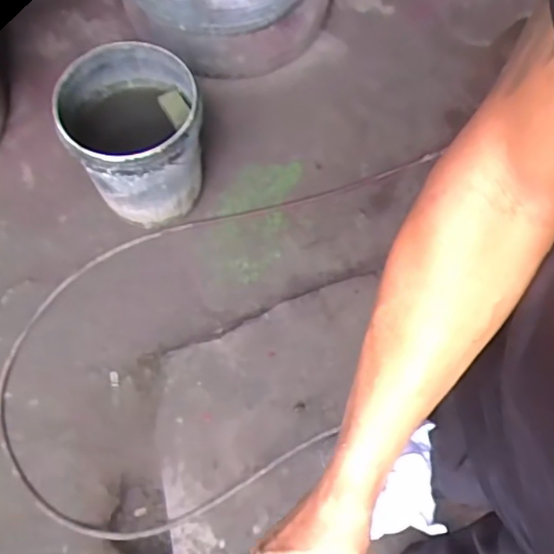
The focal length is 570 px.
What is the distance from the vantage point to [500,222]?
0.328m

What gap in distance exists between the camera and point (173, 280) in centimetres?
143.1

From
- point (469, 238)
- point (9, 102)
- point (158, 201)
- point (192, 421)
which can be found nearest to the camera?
point (469, 238)

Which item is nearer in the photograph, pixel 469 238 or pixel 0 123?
pixel 469 238

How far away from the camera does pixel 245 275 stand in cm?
145.0

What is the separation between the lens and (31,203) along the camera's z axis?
1.476 metres

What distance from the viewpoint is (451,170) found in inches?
12.94

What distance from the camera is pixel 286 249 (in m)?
1.470

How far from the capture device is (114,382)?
1343 mm

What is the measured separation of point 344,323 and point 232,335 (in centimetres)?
26.1

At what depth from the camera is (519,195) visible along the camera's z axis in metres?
0.317

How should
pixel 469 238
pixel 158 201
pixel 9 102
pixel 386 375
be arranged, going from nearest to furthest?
pixel 469 238 → pixel 386 375 → pixel 158 201 → pixel 9 102

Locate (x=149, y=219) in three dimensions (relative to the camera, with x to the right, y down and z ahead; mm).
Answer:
(-314, -142, 1414)

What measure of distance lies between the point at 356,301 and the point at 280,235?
284 mm

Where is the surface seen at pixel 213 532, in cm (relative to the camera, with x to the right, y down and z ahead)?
(-13.2, 52.8, 118.4)

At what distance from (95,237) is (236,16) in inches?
25.43

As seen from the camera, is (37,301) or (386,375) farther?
(37,301)

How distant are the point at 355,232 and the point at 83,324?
2.354ft

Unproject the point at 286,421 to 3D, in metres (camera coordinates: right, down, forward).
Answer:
(0.021, 0.314, 1.245)

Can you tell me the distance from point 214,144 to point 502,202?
1.301 meters

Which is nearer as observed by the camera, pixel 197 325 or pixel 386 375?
pixel 386 375

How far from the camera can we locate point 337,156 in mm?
1558

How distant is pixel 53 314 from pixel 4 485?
0.394 meters
